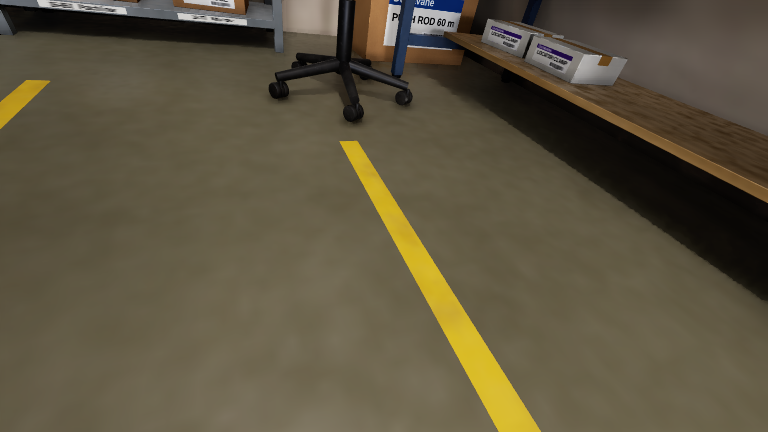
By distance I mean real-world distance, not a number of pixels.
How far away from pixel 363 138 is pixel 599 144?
2.789 feet

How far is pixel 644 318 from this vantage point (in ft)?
1.769

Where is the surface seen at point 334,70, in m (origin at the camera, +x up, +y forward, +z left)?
(0.476, 1.057, 0.162)

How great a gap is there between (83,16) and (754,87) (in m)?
2.401

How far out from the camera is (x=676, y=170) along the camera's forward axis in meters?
1.049

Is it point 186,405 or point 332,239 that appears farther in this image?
point 332,239

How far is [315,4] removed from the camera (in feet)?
5.598

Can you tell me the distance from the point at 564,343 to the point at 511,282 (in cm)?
11.8

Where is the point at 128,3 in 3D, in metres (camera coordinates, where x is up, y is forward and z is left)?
(0.780, 1.186, 0.938)

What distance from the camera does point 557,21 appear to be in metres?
1.370

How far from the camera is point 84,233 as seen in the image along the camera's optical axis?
50.0 cm

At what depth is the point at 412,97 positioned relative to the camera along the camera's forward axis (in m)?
1.137

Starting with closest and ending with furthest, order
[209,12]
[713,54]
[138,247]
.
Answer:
[138,247] < [713,54] < [209,12]

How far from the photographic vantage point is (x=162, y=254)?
0.492 metres

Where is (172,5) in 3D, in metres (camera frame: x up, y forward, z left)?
(0.827, 1.269, 0.831)

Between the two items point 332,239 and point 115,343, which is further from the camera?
point 332,239

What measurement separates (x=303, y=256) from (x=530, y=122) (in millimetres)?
1042

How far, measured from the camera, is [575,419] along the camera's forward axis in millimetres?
395

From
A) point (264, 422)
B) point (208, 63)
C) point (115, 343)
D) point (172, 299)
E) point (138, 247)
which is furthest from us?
point (208, 63)

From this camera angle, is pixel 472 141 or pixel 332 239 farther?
pixel 472 141

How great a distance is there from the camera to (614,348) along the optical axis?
484 mm

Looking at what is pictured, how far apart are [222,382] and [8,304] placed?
0.962 ft

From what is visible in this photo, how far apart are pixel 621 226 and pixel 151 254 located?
0.938 metres
